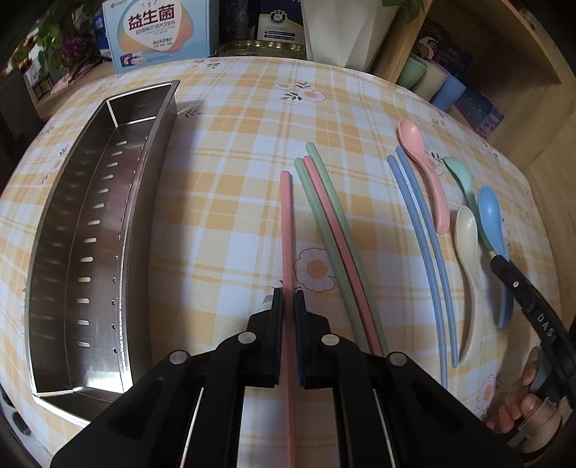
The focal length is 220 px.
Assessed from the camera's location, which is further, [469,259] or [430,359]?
[469,259]

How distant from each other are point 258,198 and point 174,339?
11.3 centimetres

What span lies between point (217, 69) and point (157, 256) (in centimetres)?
30.5

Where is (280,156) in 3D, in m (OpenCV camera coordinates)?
(-0.005, -0.072, 0.183)

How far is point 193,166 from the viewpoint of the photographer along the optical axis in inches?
6.57

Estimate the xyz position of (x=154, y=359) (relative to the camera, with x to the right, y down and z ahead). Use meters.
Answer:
(-0.081, 0.073, 0.103)

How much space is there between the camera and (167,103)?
5.70 inches

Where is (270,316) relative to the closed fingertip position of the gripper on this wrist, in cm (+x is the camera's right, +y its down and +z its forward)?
(-0.7, -0.1, -3.8)

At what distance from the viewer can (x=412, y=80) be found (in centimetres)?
30.0

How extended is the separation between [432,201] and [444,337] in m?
0.13

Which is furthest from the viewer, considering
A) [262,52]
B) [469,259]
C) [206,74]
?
[262,52]

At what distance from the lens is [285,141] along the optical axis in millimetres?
193

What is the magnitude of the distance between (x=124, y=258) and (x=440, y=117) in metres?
0.49

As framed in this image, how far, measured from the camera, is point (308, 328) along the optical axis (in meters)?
0.09

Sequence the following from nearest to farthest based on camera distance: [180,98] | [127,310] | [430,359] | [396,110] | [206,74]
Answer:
[127,310], [430,359], [180,98], [206,74], [396,110]

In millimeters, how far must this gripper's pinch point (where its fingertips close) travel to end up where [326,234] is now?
53

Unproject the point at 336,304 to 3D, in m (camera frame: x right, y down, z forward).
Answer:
(0.032, 0.042, 0.135)

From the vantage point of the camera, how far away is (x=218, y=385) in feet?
0.17

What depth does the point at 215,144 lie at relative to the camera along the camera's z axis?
18.1 cm

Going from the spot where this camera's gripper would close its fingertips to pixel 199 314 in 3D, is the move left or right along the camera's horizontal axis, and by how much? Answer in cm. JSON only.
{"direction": "left", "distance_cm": 5.2}

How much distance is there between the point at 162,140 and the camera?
6.13 inches

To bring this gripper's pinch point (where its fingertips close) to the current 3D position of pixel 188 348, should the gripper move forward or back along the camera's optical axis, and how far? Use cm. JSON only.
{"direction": "back", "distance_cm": 2.0}

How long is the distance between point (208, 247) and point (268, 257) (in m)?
0.04

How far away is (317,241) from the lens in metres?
0.15

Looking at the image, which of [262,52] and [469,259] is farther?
[262,52]

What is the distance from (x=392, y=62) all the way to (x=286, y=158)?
31.5cm

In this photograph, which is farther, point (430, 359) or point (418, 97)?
point (418, 97)
